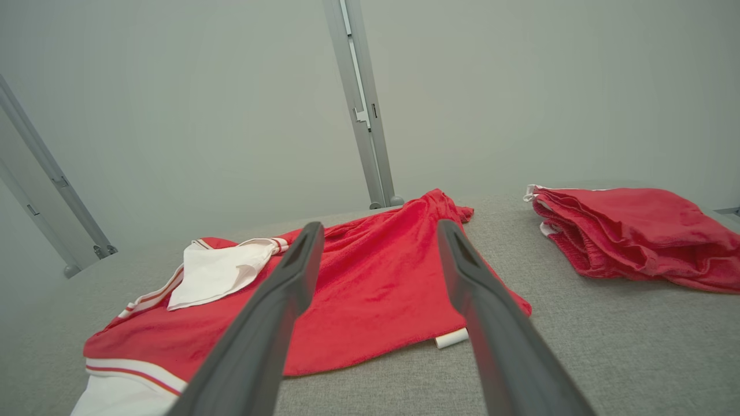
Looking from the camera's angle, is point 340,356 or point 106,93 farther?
point 106,93

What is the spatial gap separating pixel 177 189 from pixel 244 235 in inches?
17.88

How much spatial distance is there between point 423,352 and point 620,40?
651mm

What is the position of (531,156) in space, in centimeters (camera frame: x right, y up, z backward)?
(36.1, 11.5, -62.8)

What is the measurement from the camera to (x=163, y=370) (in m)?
0.25

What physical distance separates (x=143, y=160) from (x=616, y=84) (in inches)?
43.99

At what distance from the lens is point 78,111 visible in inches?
27.73

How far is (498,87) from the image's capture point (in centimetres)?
57.3

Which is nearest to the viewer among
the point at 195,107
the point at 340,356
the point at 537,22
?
the point at 340,356

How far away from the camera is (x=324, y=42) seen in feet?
1.89

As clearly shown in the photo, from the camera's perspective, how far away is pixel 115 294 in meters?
0.41

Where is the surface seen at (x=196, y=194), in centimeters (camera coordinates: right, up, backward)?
(-48.4, 3.9, -79.2)

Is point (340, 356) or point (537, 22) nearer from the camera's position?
point (340, 356)

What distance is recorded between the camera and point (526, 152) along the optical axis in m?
0.63

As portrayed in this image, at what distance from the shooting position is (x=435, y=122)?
627 mm

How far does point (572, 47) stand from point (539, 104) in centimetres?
11.1

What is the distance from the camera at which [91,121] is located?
28.12 inches

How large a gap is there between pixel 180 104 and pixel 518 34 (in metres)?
0.75

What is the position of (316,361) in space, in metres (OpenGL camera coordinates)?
(-0.044, -0.129, -0.237)

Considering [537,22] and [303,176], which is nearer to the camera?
[537,22]

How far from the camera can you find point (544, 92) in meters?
0.56

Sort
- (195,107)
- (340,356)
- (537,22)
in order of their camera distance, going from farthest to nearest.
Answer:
1. (195,107)
2. (537,22)
3. (340,356)

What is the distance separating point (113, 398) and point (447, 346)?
0.961 feet
